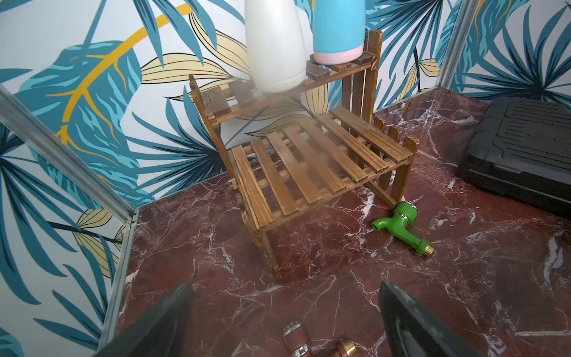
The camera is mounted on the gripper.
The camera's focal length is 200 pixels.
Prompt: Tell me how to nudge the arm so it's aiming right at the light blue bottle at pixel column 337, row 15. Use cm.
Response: Slide 7.6 centimeters to the right and 15.3 centimeters up.

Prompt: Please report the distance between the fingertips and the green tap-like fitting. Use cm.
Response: Approximately 38.3 centimeters.

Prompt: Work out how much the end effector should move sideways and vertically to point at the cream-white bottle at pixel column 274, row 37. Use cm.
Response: 1.3 centimeters to the left and 12.1 centimeters up, then it's aligned.

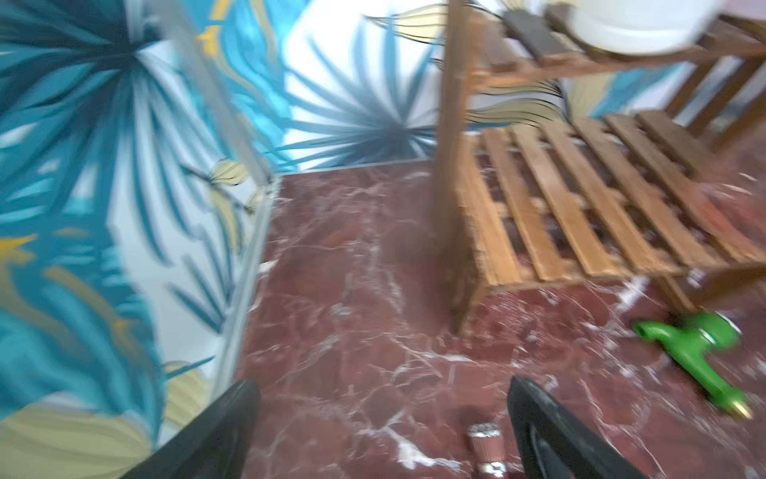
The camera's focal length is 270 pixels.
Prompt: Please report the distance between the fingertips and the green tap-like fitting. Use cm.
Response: Approximately 42.1 centimeters.

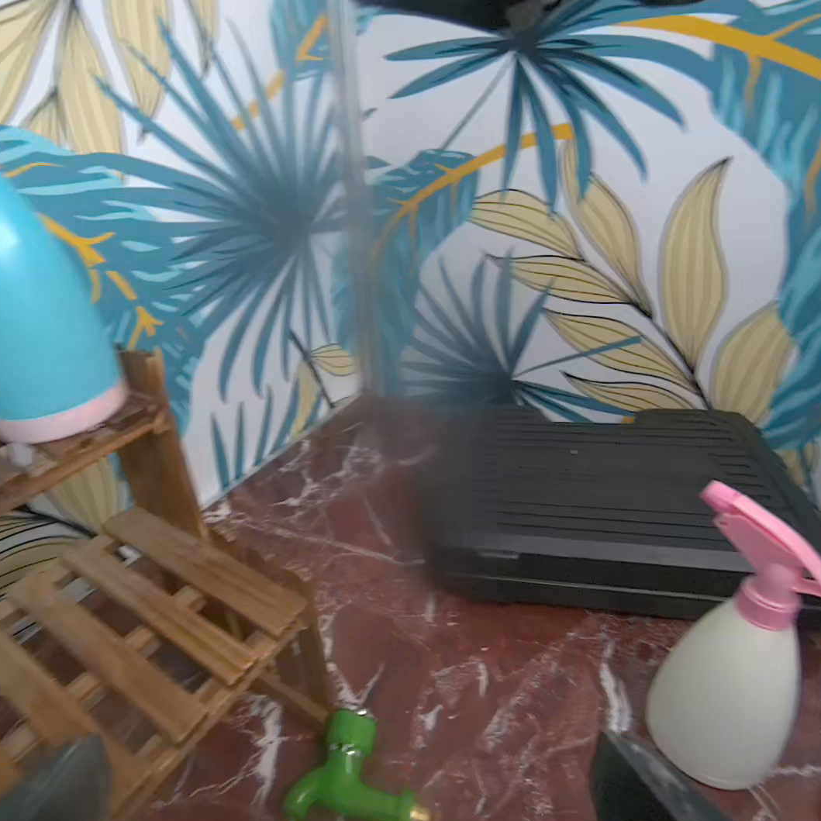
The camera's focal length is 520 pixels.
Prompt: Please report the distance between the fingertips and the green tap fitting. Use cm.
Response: Approximately 34.2 centimeters.

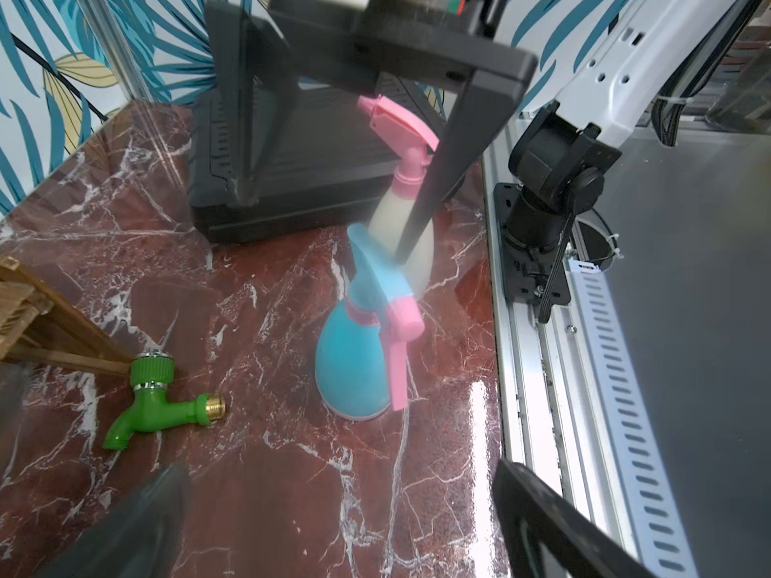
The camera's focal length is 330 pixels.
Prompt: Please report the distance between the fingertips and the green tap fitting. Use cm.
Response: Approximately 28.0 centimeters.

